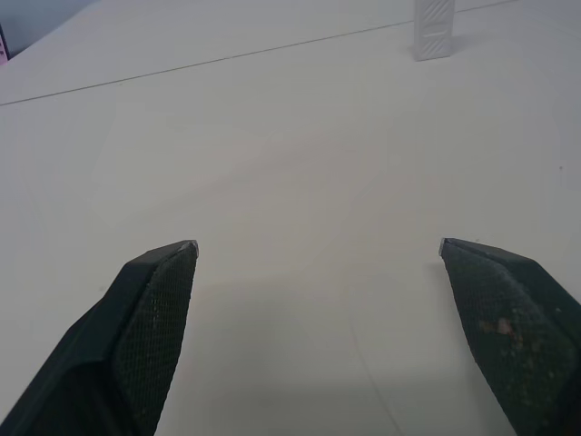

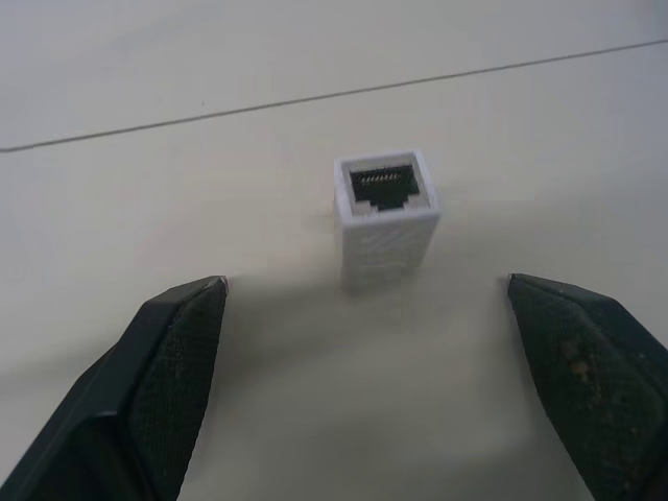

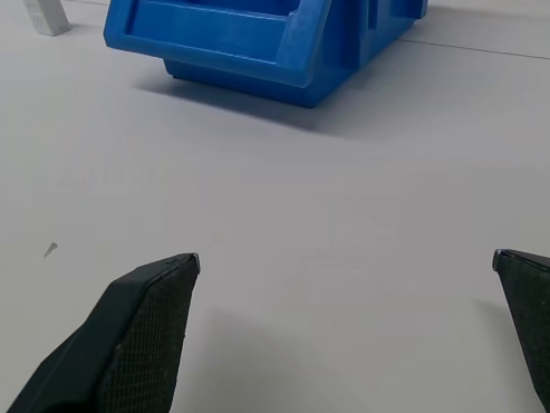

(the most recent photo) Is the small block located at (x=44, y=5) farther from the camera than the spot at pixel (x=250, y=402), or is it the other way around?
The small block located at (x=44, y=5)
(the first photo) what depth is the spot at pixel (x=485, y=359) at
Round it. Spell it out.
Eight centimetres
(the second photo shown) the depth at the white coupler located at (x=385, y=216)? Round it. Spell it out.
Eight centimetres
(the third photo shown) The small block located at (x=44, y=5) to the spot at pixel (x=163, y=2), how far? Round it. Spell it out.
Sixteen centimetres
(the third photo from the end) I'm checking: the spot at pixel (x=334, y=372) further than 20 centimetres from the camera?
Nope
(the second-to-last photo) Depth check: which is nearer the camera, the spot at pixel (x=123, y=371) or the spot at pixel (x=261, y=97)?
The spot at pixel (x=123, y=371)
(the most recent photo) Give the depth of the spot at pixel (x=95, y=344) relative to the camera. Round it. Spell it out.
Six centimetres
